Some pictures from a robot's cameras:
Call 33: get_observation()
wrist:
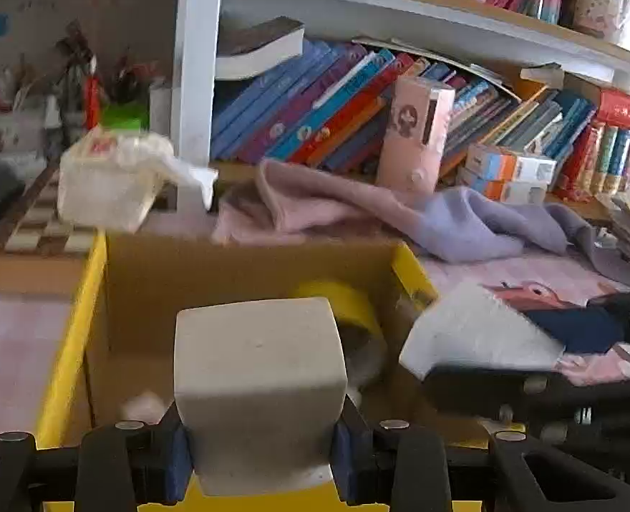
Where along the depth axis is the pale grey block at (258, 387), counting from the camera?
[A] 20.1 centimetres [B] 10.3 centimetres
[B] 10.3 centimetres
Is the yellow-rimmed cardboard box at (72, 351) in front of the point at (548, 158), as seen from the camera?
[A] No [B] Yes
[B] Yes
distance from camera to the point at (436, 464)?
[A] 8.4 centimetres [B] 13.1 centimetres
[A] 8.4 centimetres
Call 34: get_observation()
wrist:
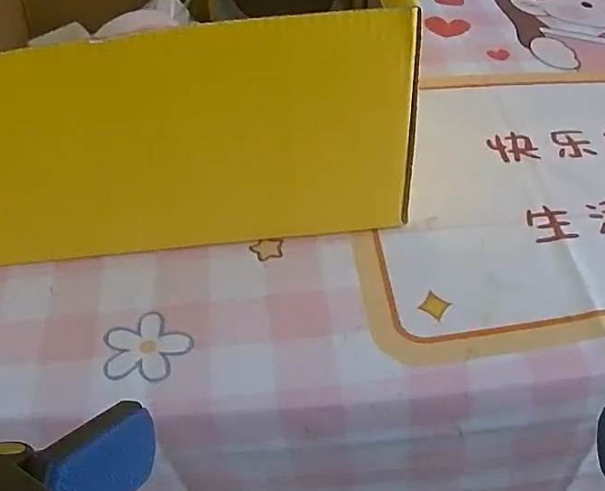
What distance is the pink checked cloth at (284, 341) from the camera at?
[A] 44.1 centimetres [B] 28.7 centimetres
[B] 28.7 centimetres
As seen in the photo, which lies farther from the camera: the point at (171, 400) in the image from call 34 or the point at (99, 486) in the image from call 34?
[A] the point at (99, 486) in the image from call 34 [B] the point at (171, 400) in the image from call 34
[B] the point at (171, 400) in the image from call 34
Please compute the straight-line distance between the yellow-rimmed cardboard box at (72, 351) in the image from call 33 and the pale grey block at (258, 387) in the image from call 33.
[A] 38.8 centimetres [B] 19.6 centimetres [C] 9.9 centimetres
[B] 19.6 centimetres
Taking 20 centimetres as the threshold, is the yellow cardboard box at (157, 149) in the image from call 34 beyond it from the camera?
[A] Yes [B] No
[A] Yes
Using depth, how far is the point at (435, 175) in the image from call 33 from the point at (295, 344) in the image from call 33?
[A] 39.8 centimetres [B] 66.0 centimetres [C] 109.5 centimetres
[B] 66.0 centimetres
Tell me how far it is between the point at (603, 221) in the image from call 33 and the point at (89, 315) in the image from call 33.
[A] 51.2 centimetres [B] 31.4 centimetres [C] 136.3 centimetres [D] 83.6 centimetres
[D] 83.6 centimetres
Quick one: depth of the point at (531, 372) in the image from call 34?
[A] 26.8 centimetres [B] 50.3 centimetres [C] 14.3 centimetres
[A] 26.8 centimetres
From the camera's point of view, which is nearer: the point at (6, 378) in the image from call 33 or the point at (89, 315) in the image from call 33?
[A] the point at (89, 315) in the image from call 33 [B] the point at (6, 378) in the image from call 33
[A] the point at (89, 315) in the image from call 33
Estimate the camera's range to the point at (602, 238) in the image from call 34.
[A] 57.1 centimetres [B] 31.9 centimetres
[B] 31.9 centimetres
